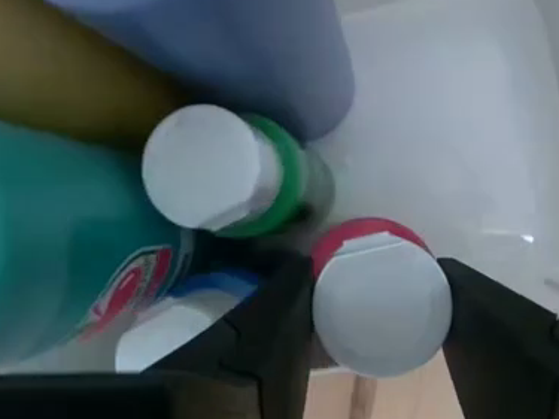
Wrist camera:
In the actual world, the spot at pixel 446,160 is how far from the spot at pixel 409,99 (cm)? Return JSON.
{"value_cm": 2.9}
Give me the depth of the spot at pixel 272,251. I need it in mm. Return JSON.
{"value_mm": 185}
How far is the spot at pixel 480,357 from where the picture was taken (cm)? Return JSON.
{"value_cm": 7.8}
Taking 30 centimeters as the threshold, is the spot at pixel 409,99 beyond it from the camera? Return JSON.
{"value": false}
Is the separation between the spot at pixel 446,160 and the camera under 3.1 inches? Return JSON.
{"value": false}
